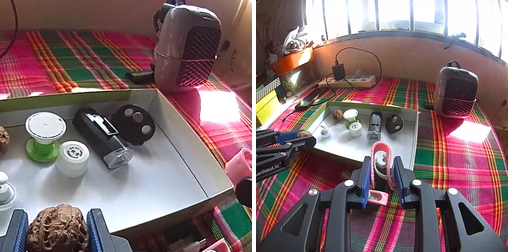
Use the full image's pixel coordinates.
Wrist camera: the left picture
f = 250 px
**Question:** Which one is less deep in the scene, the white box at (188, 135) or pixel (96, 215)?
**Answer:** pixel (96, 215)

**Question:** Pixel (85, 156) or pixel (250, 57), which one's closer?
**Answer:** pixel (85, 156)

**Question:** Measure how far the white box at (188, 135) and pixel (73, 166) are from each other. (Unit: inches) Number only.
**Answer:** 5.1

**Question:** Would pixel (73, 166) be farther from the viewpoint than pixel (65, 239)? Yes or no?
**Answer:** Yes

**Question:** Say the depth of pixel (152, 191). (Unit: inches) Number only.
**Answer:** 9.0

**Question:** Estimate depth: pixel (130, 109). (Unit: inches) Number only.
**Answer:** 10.8

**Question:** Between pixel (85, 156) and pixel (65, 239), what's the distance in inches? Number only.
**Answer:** 4.7

